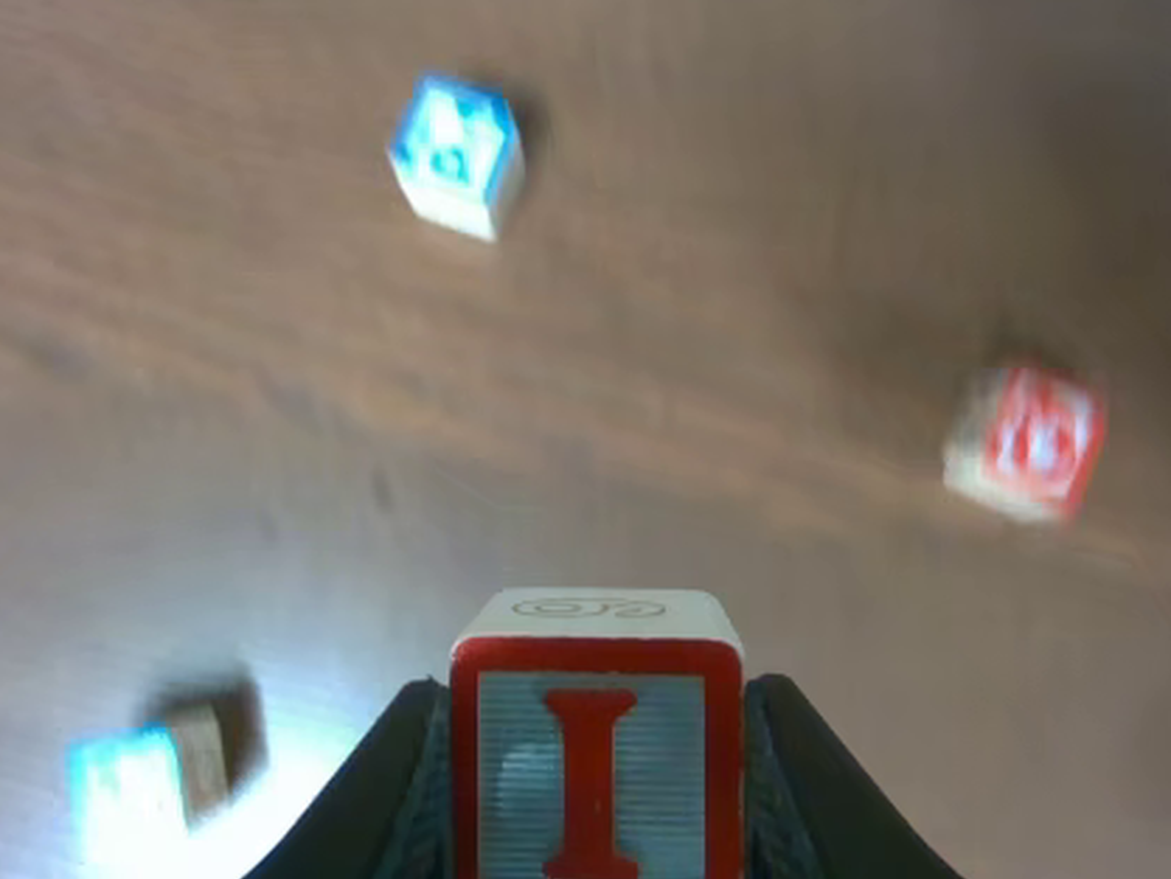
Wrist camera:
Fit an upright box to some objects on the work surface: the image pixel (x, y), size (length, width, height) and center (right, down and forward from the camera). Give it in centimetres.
- blue and white block: [136, 793]; [3.5, 3.4, 2.8]; [-12.7, 10.1, 27.0] cm
- red and white block: [1026, 445]; [4.0, 3.7, 3.1]; [12.9, 0.2, 27.5] cm
- blue and white block: [456, 153]; [4.0, 3.8, 3.0]; [-3.9, -8.6, 28.9] cm

